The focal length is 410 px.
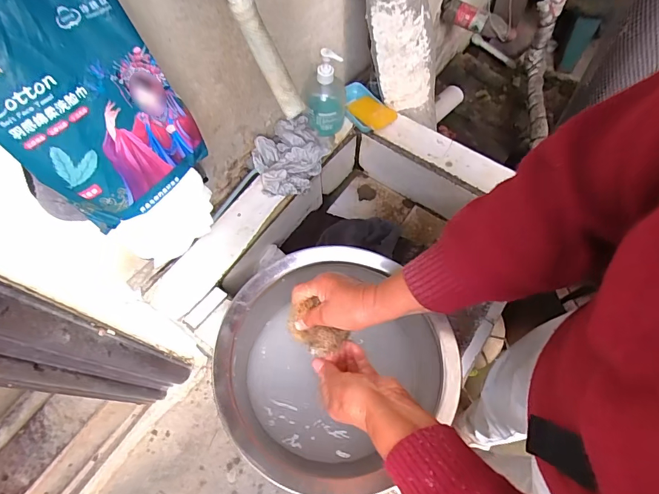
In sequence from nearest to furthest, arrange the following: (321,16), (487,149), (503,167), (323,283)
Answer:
(323,283), (321,16), (503,167), (487,149)

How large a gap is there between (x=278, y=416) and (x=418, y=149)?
550 mm

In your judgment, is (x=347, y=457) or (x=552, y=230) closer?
(x=552, y=230)

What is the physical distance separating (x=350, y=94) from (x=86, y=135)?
610 mm

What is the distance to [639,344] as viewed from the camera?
0.734ft

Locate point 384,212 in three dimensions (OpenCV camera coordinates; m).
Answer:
(0.121, -0.076, 0.891)

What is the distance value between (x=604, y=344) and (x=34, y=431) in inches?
45.41

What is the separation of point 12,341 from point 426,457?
0.513m

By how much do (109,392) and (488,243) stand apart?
29.73 inches

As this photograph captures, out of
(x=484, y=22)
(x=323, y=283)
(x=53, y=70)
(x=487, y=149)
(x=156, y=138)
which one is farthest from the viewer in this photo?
(x=487, y=149)

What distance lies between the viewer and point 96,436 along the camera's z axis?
94.3 centimetres

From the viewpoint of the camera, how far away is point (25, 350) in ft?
1.793

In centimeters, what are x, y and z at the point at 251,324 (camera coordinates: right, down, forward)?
(-11.1, 11.0, 58.3)

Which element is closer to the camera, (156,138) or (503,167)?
(156,138)

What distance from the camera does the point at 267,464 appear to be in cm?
43.0

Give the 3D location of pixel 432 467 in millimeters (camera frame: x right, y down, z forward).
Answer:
(85, 182, 336)

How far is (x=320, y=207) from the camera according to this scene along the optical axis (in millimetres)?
879

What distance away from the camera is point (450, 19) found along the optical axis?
4.109 feet

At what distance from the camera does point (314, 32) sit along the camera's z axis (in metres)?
0.709

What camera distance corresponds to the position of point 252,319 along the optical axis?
0.583 meters

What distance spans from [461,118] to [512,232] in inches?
49.38

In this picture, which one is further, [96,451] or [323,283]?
[96,451]

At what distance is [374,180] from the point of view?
91.6 cm
